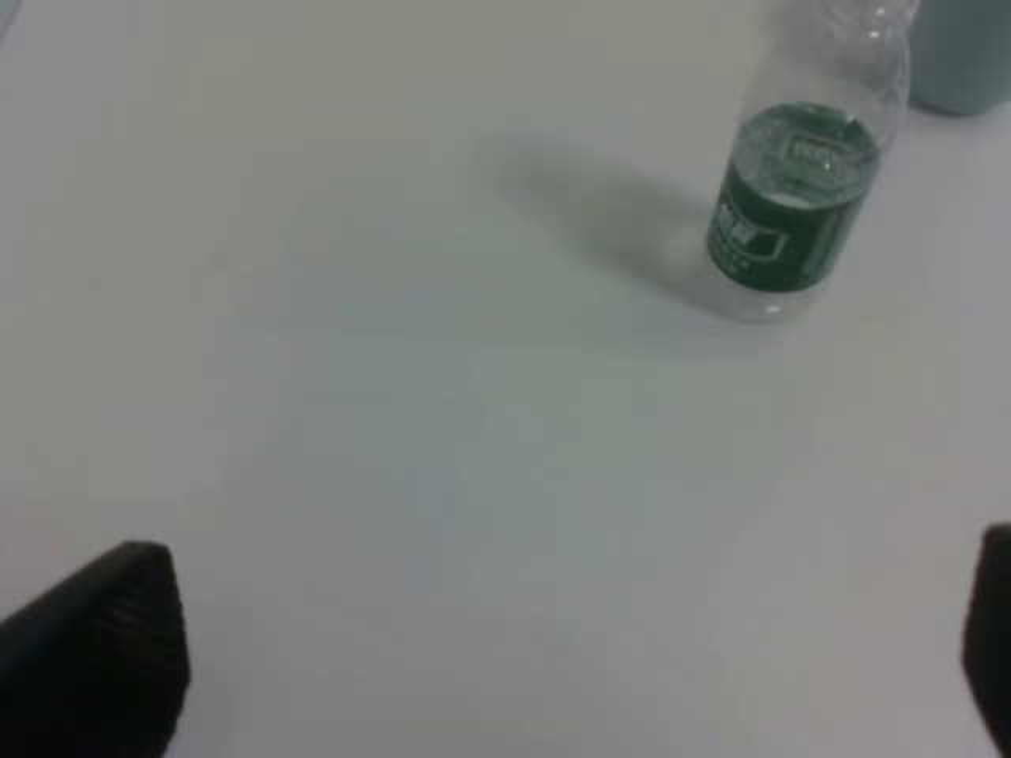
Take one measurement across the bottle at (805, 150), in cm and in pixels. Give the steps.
Physical size ≈ 5.1 cm
Opposite edges: (742, 122), (872, 179)
Size in the image = √((872 − 742)² + (179 − 122)²) = 142 px
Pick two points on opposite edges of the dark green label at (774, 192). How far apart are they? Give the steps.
Physical size ≈ 5.0 cm
Opposite edges: (725, 178), (855, 217)
Size in the image = √((855 − 725)² + (217 − 178)²) = 136 px
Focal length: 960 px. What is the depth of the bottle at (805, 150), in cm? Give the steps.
Depth = focal length × physical size / size in the image = 960 × 5.1 / 142 = 34.5 cm
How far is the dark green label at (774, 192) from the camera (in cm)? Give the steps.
Depth = focal length × physical size / size in the image = 960 × 5.0 / 136 = 35.3 cm
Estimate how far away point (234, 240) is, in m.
0.440
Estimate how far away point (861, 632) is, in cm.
34.0
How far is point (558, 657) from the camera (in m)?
0.328
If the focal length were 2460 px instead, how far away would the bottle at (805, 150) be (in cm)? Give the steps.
Depth = focal length × physical size / size in the image = 2460 × 5.1 / 142 = 88.4 cm
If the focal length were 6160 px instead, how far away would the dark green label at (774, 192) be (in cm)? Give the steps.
Depth = focal length × physical size / size in the image = 6160 × 5.0 / 136 = 226.5 cm
